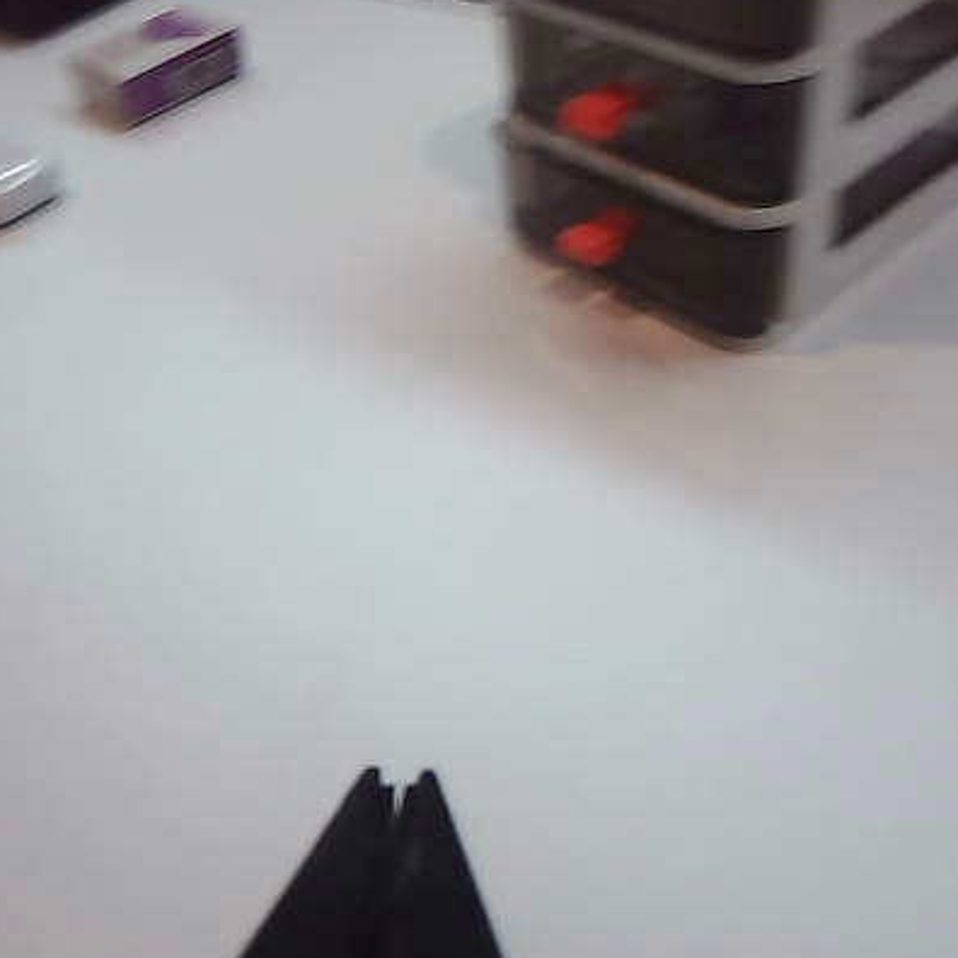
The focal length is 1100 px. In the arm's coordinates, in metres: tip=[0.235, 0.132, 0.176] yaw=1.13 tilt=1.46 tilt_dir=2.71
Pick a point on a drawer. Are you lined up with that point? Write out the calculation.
Drawer: pixel (734, 136)
Spot straight below the gripper: below the picture
Gap right in the picture ≈ 0.070 m
Gap up in the picture ≈ 0.263 m
Picture right, in the arm's axes = (cos(yaw), sin(yaw)) = (cos(1.13), sin(1.13)) = (0.427, 0.904)
Picture up, in the arm's axes = (-sin(yaw), cos(yaw)) = (-0.904, 0.427)
Move = gap right × picture right + gap up × picture up = 0.070 × (0.427, 0.904) + 0.263 × (-0.904, 0.427) = (-0.208, 0.176) m
Goal = tip + move = (0.235, 0.132) + (-0.208, 0.176) = (0.027, 0.308) m
Length of the move = √((-0.208)² + 0.176²) = 0.272 m
Lined up (within 0.02 m)? 0.272 ≥ 0.02, so no
